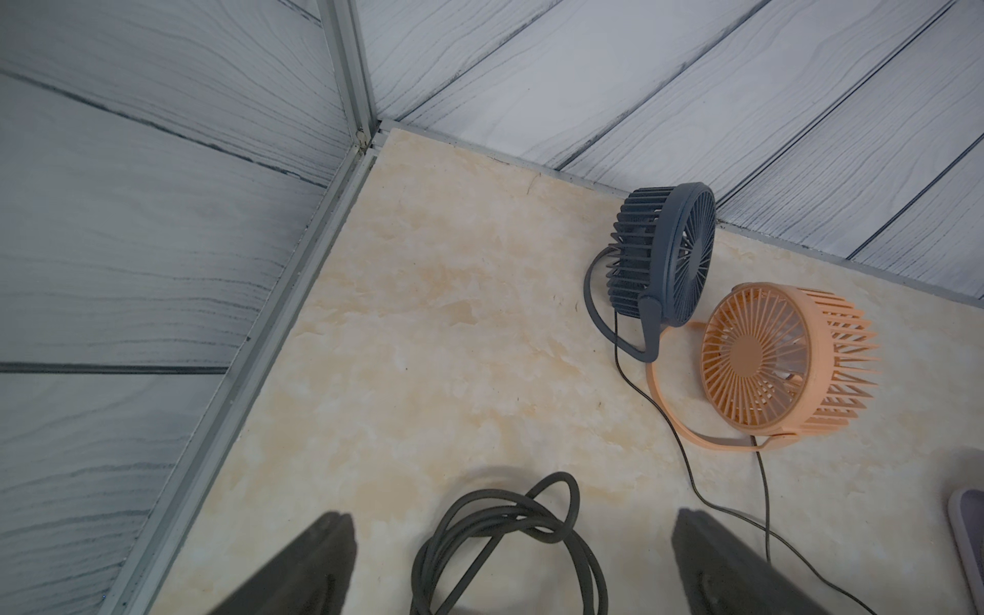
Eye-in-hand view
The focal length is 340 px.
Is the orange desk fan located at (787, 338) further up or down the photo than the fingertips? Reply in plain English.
The orange desk fan located at (787, 338) is further up in the photo.

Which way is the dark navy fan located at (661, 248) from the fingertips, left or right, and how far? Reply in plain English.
13.3 centimetres to the right, roughly.

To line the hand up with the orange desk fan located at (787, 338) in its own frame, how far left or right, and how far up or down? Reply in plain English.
It's 22.6 centimetres to the right and 4.4 centimetres down in the gripper's frame.

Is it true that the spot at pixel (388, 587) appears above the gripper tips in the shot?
No.

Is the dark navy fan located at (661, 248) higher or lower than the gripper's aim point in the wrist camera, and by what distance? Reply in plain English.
1.1 centimetres up.

